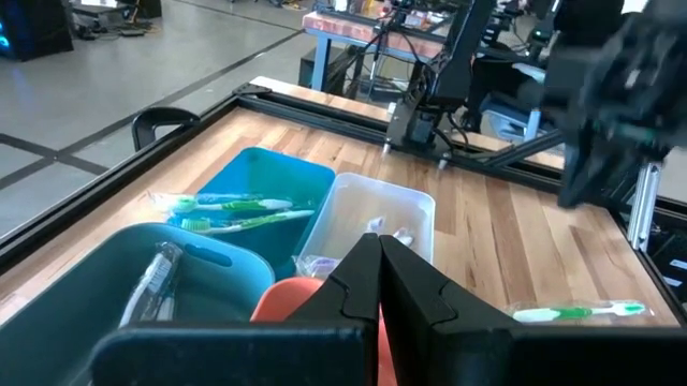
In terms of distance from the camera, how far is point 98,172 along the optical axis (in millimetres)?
1752

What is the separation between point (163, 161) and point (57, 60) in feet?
10.460

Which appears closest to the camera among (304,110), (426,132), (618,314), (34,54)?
(618,314)

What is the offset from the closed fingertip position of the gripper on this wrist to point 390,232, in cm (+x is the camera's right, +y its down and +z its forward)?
(4.9, 3.0, 35.4)

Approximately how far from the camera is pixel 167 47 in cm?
337.0

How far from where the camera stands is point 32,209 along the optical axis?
147.6 cm

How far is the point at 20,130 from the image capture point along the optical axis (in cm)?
192.5

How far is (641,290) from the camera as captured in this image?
0.466 m

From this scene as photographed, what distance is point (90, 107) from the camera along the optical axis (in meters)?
2.259

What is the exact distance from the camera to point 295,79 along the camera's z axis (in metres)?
3.183

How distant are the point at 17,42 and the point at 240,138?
315.2 cm

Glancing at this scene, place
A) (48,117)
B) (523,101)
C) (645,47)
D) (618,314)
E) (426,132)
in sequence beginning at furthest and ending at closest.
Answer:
(48,117) → (426,132) → (618,314) → (523,101) → (645,47)

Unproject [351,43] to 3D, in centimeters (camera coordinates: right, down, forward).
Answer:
(2.8, -70.1, 159.5)

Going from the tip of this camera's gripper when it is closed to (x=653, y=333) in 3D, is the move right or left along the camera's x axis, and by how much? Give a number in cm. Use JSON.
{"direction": "right", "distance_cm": 2.1}

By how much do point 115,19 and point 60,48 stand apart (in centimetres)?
86.9

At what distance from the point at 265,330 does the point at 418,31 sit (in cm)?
175.3

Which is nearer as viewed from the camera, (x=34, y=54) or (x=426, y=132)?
(x=426, y=132)

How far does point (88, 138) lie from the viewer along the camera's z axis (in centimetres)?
197.6

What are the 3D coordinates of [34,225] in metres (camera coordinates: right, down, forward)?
(-0.325, 0.032, 0.359)

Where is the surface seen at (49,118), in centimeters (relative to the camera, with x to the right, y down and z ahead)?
(-178.3, -46.6, 207.3)

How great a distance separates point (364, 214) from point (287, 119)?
30.7 cm

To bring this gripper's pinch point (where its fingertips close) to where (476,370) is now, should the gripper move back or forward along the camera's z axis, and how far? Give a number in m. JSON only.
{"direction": "back", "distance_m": 0.066}

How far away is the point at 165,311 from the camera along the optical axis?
30.6cm

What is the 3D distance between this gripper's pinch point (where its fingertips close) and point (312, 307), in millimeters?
49

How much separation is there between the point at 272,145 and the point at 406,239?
0.299m

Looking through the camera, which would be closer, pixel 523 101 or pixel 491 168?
pixel 523 101

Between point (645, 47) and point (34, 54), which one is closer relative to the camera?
point (645, 47)
